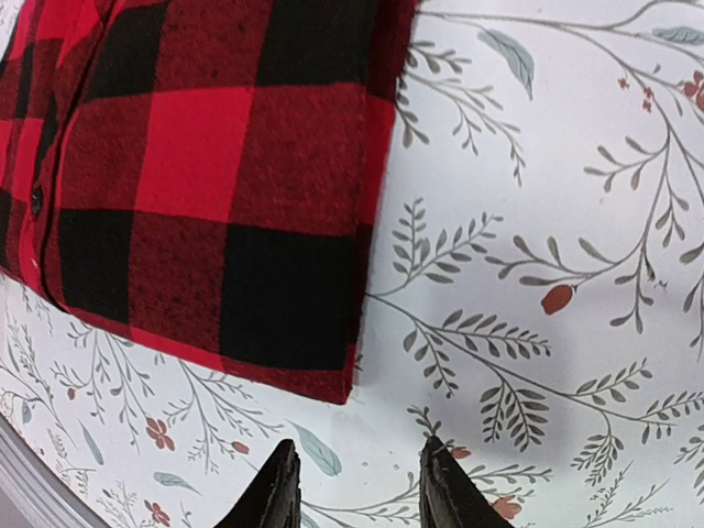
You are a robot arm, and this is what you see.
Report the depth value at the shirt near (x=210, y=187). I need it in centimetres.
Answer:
around 10.4 centimetres
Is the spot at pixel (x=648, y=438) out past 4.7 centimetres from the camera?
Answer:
yes
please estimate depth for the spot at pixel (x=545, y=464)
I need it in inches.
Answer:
around 4.1 inches
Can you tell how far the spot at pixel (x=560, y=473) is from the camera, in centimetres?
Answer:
around 10.4 centimetres
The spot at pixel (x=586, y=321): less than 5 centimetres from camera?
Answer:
no
